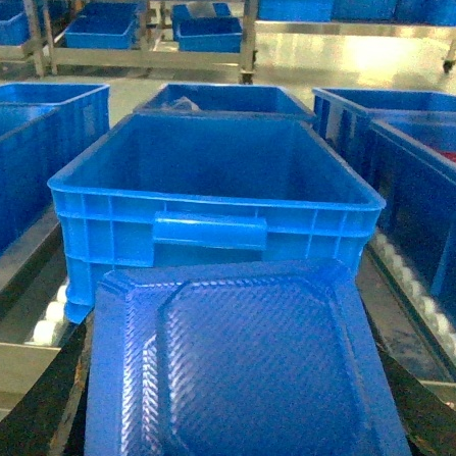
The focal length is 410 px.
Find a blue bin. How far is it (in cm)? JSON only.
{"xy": [219, 359], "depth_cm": 6.4}
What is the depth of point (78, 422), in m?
0.06
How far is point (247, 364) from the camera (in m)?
0.06
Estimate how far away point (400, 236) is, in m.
0.63
